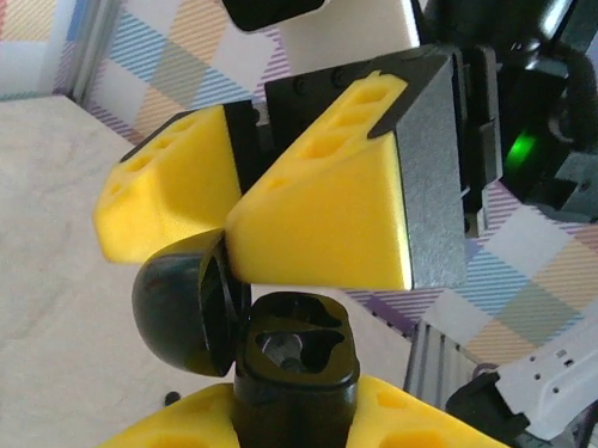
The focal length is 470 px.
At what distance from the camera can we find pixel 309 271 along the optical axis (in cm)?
9.7

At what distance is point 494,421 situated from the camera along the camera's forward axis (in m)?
0.430

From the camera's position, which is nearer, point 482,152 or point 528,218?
point 482,152

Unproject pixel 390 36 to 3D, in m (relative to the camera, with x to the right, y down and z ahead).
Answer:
(0.031, -0.063, 0.160)

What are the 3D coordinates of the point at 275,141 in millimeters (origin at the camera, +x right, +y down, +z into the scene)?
(-9, -31, 178)

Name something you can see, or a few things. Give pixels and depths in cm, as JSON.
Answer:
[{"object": "open black case", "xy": [294, 413], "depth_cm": 6.8}]

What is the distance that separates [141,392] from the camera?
0.425 meters

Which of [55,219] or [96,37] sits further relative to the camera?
[96,37]

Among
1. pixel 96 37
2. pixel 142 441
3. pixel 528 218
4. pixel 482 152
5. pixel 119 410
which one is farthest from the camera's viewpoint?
pixel 96 37

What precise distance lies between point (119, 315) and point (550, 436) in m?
0.429

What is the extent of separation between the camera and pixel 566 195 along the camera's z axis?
226 mm

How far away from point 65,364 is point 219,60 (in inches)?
21.25

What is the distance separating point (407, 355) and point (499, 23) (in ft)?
1.915

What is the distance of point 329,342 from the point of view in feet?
0.284

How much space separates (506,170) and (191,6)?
66.6cm

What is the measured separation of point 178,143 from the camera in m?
0.142

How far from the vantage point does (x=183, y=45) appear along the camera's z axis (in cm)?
78.0

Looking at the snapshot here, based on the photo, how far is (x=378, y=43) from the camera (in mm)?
162
